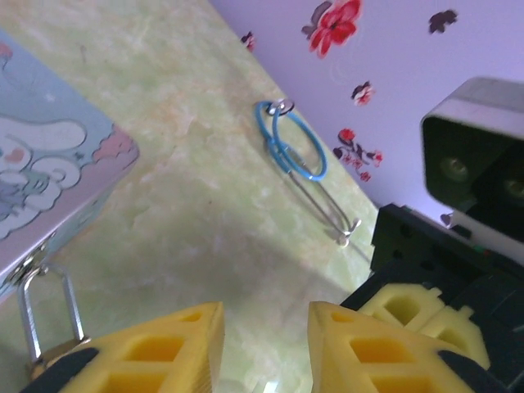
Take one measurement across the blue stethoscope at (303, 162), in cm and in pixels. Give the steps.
True size ~ 25.1 cm
Edge pixels: (263, 101), (351, 233)
Size in the image = sqrt((351 - 263)**2 + (233 - 101)**2) = 159 px
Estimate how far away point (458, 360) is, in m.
0.06
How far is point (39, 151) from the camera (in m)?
0.17
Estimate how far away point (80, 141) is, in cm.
18.4
